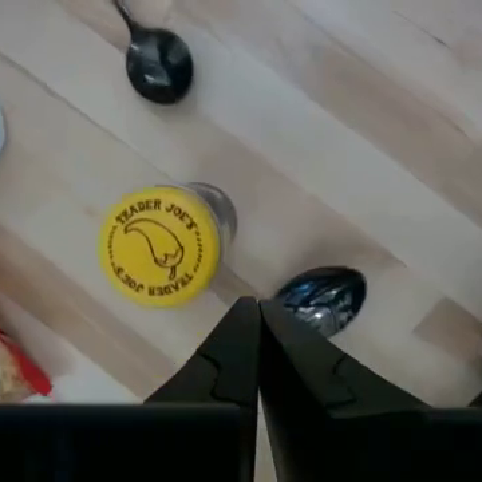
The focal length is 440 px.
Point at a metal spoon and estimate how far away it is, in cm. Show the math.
Position in the image: (323, 295)
Opposite edges: (305, 272), (352, 319)
Size in pixels = √((352 − 305)² + (319 − 272)²) = 66 px
True size ≈ 3.9 cm
Depth = focal length × true size / size in pixels = 440 × 3.9 / 66 = 26.0 cm
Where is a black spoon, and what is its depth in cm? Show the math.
Position in the image: (159, 64)
Opposite edges: (126, 55), (187, 44)
Size in pixels = √((187 − 126)² + (55 − 44)²) = 62 px
True size ≈ 3.5 cm
Depth = focal length × true size / size in pixels = 440 × 3.5 / 62 = 24.8 cm
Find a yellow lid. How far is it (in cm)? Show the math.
Position in the image: (159, 241)
Opposite edges: (99, 246), (220, 246)
Size in pixels = 220 − 99 = 121 px
True size ≈ 4.7 cm
Depth = focal length × true size / size in pixels = 440 × 4.7 / 121 = 17.1 cm
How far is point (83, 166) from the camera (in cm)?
27.8
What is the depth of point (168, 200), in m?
0.17
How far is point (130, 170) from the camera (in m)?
0.28
